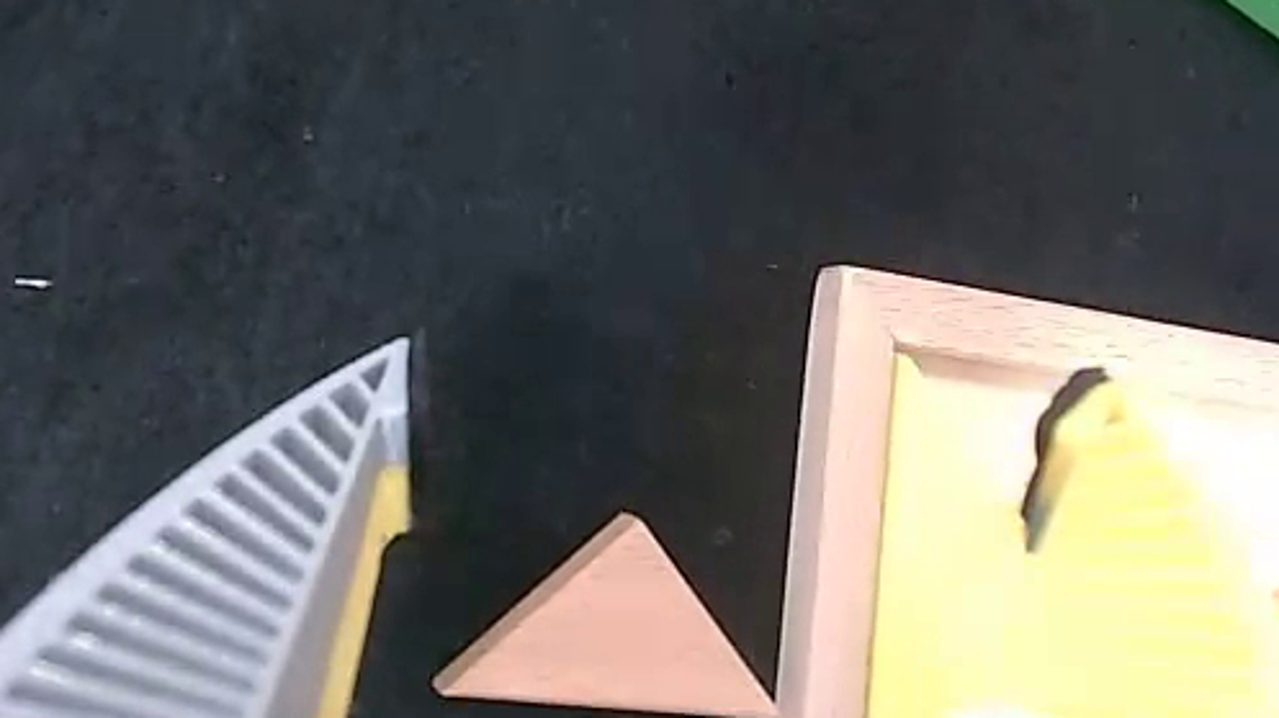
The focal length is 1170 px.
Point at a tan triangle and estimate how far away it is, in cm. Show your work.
Position in the image: (611, 639)
Opposite edges: (603, 710), (617, 515)
Size in pixels = sqrt((617 - 603)^2 + (710 - 515)^2) = 196 px
True size ≈ 2.6 cm
Depth = focal length * true size / size in pixels = 1170 * 2.6 / 196 = 15.5 cm
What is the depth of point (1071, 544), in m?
0.102
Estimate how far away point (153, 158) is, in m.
0.158
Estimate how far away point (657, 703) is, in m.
0.161
